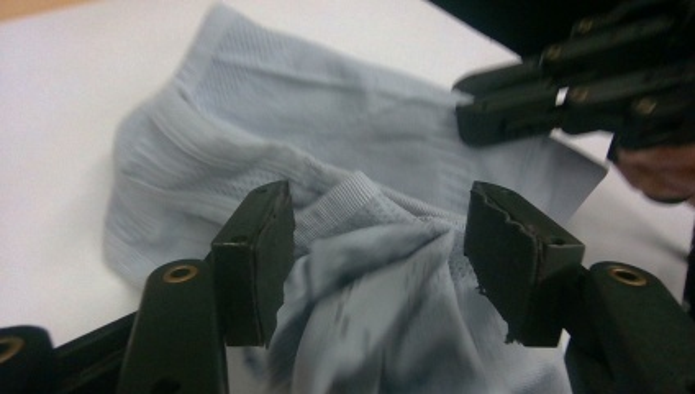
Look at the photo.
Between the surface at (536, 288) and the light blue garment at (343, 189), the lens is nearest to the surface at (536, 288).
The estimated depth of the surface at (258, 112) from the camera is 0.171 meters.
The surface at (43, 150) and the surface at (197, 215) differ in depth, and the closer of them is the surface at (197, 215).
